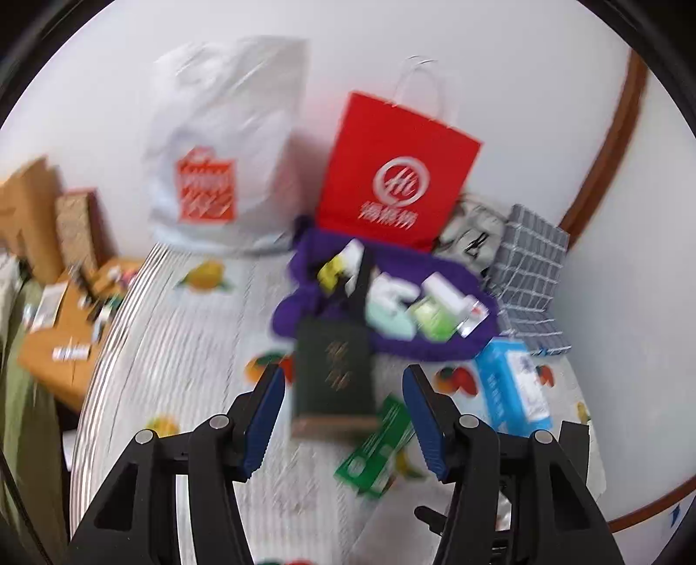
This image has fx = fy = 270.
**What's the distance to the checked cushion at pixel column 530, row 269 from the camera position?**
Approx. 47.1 centimeters.

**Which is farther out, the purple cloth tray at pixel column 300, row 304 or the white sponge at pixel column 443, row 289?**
The white sponge.

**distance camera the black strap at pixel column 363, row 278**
Approx. 35.7 centimeters.

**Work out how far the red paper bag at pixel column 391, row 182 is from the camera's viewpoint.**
Approx. 38.7 centimeters.

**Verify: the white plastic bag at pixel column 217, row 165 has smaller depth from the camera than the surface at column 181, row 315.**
Yep.

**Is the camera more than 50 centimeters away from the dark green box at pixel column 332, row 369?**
Nope.

